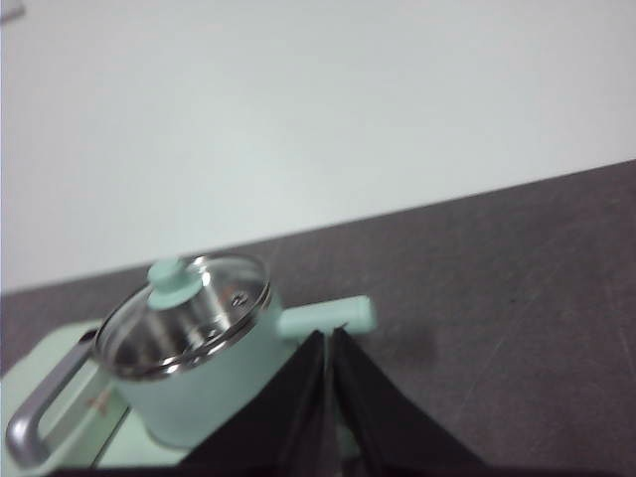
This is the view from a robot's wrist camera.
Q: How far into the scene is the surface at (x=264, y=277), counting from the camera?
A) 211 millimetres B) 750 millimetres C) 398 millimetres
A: C
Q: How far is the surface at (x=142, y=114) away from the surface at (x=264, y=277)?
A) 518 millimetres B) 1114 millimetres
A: A
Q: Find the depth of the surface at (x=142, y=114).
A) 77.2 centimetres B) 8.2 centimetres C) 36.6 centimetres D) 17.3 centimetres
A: A
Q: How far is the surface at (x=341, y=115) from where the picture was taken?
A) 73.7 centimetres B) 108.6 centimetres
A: A
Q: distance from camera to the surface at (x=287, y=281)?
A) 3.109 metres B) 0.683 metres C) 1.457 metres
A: B
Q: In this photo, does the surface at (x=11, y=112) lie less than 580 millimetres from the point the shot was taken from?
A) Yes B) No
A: B
